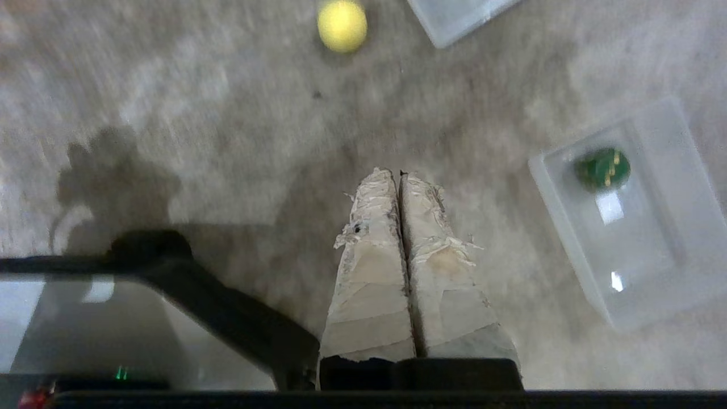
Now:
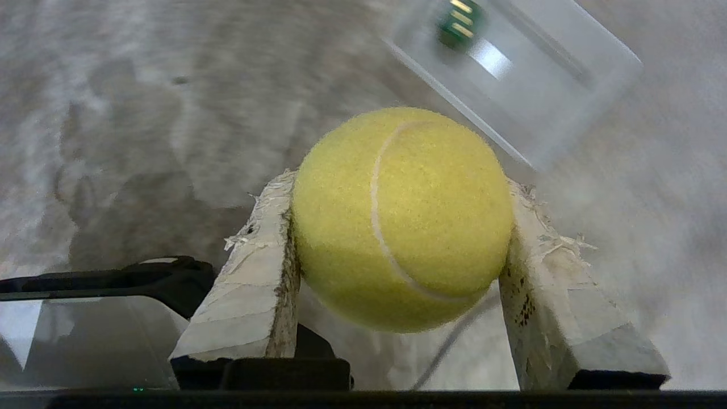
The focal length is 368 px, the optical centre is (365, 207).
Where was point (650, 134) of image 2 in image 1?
[712, 330]
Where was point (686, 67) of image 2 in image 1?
out of view
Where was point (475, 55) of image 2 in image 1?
[598, 199]
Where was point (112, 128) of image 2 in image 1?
[232, 108]
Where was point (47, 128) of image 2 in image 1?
[167, 80]
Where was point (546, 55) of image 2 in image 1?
[658, 226]
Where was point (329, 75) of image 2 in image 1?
[462, 156]
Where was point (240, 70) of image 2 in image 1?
[382, 113]
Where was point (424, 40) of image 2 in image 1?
[561, 165]
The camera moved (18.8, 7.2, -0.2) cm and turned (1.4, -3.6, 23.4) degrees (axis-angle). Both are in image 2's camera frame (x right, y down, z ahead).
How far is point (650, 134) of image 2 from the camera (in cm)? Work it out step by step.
Same point in image 1: (712, 330)
Lens distortion: small
With the camera's turn undone = (712, 330) rotated by (-1.4, 3.6, -23.4) degrees = (784, 184)
Shift in x = 784 − 650 = 134 px
Pixels from centre = 784 − 365 = 419 px
Depth = (focal length × move right − pixels from centre × move ahead) / shift = (368 × 18.8 − 419 × (-0.2)) / 134 = (6918.4 − (-83.8)) / 134 = 7002.2 / 134 = 52.3 cm
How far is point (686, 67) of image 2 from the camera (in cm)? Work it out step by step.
Same point in image 1: out of view, so can't triangulate
Depth by eye ≈ 50.6 cm
